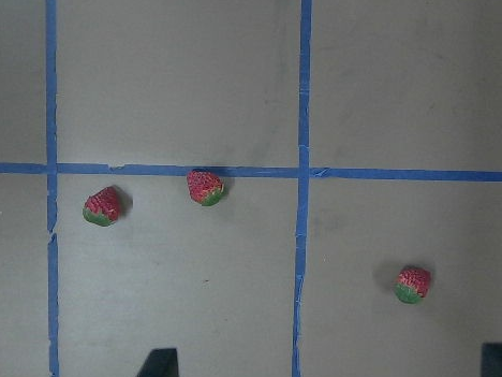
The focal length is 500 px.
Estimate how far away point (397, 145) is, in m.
0.483
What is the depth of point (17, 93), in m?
0.475
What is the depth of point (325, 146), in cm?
48.2
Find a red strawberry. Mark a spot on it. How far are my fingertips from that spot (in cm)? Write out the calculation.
Where the fingertips would meet: at (326, 358), depth: about 16.0 cm
Red strawberry: at (205, 185), depth: about 45.7 cm
Forward = object depth - fingertip depth = 45.7 - 16.0 = 29.7 cm
Right of the fingertips: about -8.9 cm
Down from the fingertips: about -5.2 cm
Straight-line distance = sqrt(forward^2 + right^2 + down^2) = sqrt(29.7^2 + (-8.9)^2 + (-5.2)^2) = 31.4 cm
